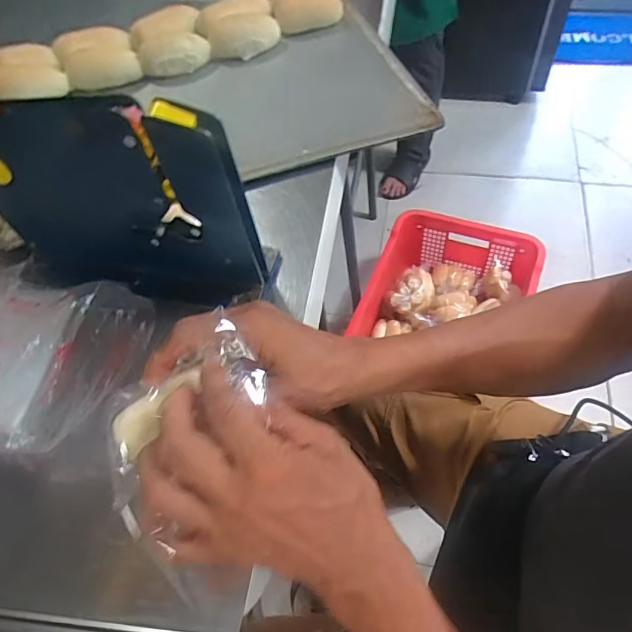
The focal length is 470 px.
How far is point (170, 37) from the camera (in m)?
0.535
